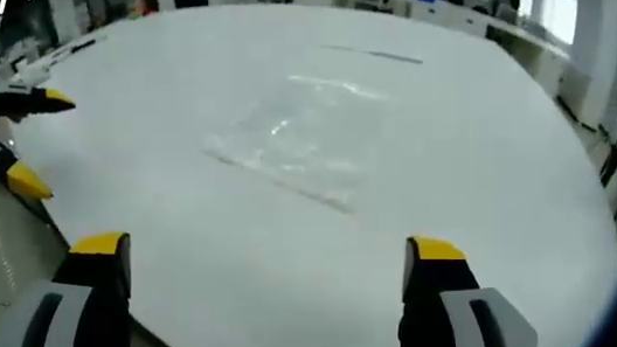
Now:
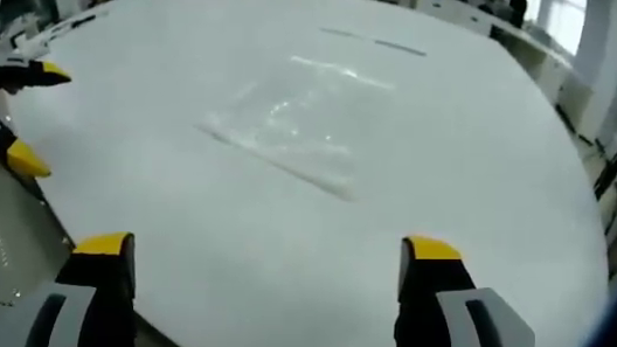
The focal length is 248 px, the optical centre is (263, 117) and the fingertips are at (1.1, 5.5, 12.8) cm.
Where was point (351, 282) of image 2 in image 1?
[353, 291]
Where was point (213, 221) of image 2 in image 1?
[217, 239]
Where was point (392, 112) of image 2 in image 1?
[392, 123]
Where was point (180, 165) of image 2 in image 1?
[184, 187]
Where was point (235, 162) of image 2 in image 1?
[238, 182]
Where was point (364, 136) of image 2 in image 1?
[364, 149]
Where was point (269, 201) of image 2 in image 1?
[273, 218]
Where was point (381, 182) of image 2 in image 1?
[382, 193]
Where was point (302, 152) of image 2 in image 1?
[304, 169]
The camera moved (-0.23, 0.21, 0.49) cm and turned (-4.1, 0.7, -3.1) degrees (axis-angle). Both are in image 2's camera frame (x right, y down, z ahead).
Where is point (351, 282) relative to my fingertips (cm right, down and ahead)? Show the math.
In image 1: (353, 291)
Lens distortion: too large to triangulate
Depth by eye: about 13.4 cm
Right of the camera: about 6.0 cm
Down from the camera: about 11.3 cm
Offset = (right, down, depth) - fingertips = (6.0, 11.3, 13.4) - (1.1, 5.5, 12.8) = (4.9, 5.8, 0.6) cm
Between the fingers? no
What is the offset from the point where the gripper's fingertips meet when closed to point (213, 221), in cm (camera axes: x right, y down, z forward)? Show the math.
In image 1: (217, 239)
Lens distortion: too large to triangulate
Depth by eye: about 17.8 cm
Right of the camera: about -3.9 cm
Down from the camera: about 8.1 cm
Offset = (right, down, depth) - fingertips = (-3.9, 8.1, 17.8) - (1.1, 5.5, 12.8) = (-5.0, 2.6, 5.0) cm
Between the fingers? no
